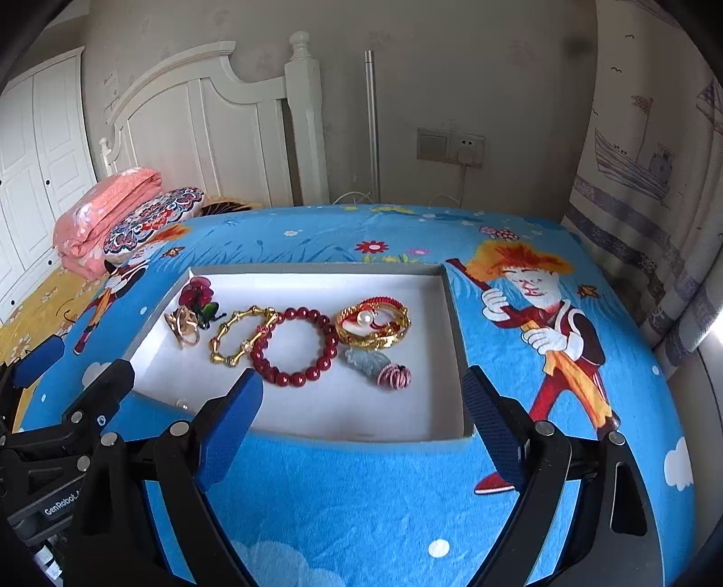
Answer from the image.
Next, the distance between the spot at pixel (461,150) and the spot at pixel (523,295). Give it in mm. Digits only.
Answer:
519
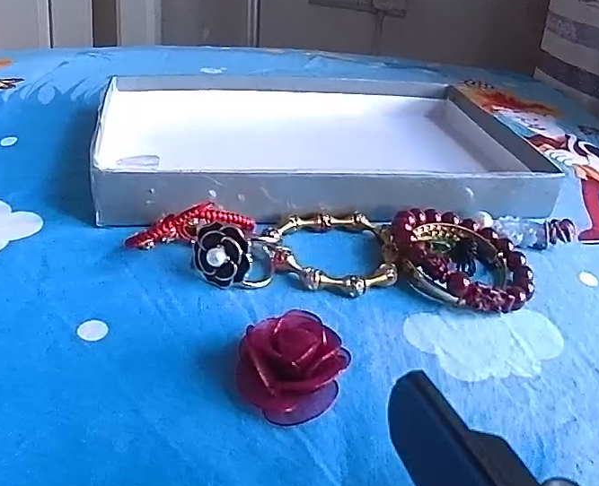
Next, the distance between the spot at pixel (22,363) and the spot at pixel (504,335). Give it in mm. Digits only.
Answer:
210
